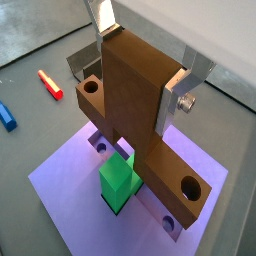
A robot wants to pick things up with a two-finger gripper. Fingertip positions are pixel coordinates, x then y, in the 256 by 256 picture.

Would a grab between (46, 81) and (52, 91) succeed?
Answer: No

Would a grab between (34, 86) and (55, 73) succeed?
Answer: Yes

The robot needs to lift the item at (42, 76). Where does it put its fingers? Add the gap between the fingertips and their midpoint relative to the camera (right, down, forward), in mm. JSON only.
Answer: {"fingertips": [[42, 90], [55, 81]], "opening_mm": 39, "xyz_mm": [-205, -87, 422]}

